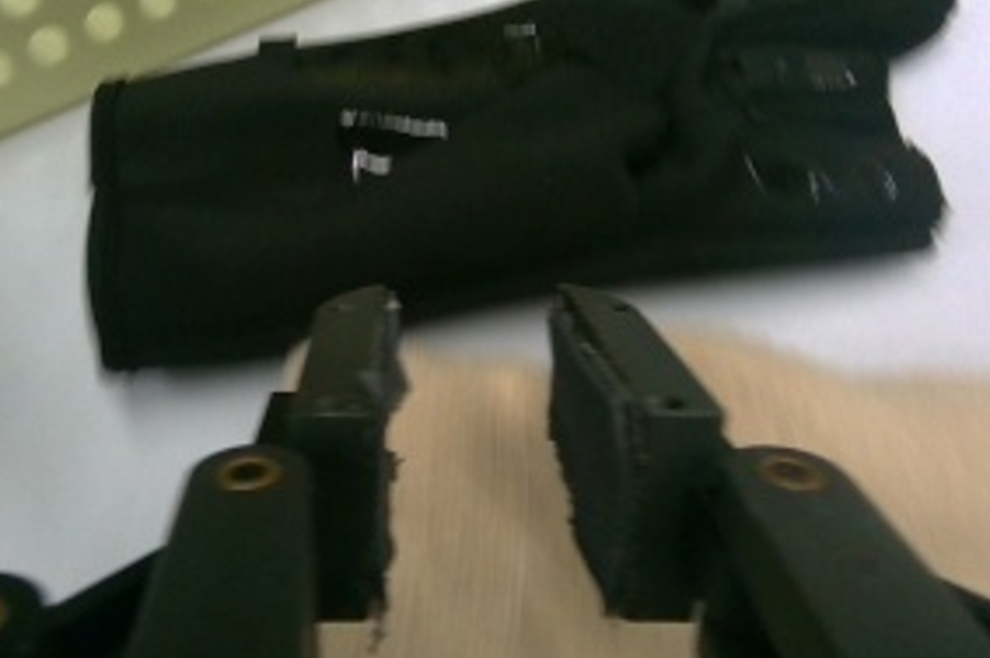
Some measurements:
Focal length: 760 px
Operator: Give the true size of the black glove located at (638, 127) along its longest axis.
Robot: 19.7 cm, roughly.
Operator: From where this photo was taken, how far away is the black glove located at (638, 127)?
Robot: 17.9 cm or so.
